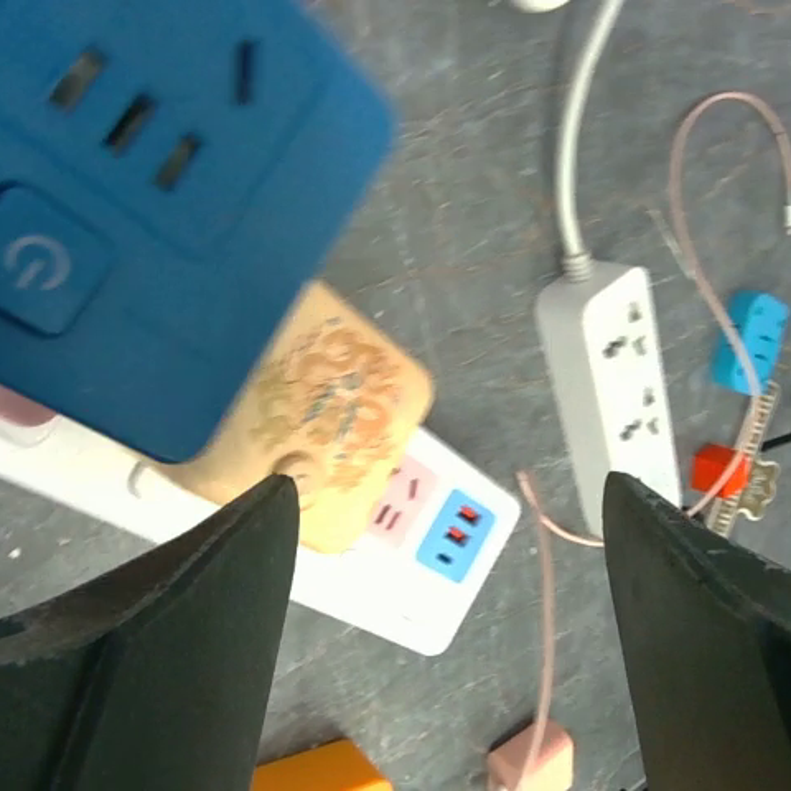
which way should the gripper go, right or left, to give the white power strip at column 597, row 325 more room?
left
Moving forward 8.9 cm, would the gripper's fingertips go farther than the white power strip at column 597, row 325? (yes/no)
No
